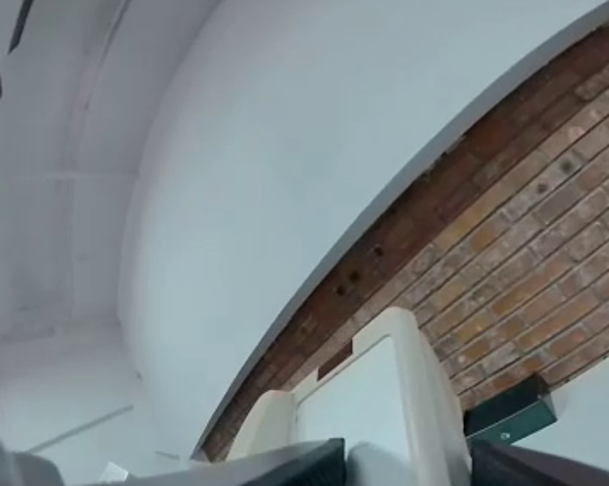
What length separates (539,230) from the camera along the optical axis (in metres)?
0.469

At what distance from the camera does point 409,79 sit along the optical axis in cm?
59.3

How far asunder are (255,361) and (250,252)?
46.8 cm

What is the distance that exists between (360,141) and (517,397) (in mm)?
767

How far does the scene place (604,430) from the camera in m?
0.165

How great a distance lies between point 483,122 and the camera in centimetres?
58.4

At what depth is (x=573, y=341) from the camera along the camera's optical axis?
0.368m

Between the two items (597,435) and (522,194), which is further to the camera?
(522,194)

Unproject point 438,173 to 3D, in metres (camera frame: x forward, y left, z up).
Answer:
(0.663, -0.349, 0.209)

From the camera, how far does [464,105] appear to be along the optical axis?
49.9cm

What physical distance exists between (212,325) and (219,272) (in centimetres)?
26.3

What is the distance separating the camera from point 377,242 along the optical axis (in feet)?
2.581

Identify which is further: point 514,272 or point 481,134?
point 481,134

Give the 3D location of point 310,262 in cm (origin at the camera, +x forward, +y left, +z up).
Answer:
(77.2, -1.6, -5.6)

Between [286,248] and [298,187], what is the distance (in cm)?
18.6

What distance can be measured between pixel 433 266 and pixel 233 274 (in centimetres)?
73.4

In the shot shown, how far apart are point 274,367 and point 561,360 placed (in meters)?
1.128

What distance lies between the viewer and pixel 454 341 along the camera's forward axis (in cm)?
59.4

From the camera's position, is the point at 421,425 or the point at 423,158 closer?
the point at 421,425

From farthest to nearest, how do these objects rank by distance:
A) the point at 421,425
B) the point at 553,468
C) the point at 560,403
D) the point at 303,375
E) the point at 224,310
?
the point at 224,310 → the point at 303,375 → the point at 560,403 → the point at 421,425 → the point at 553,468

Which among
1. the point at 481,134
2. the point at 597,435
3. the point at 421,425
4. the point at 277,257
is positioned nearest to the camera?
the point at 421,425

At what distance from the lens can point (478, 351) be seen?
0.544 meters

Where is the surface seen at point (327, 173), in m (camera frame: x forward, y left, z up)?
(0.739, -0.057, 0.189)
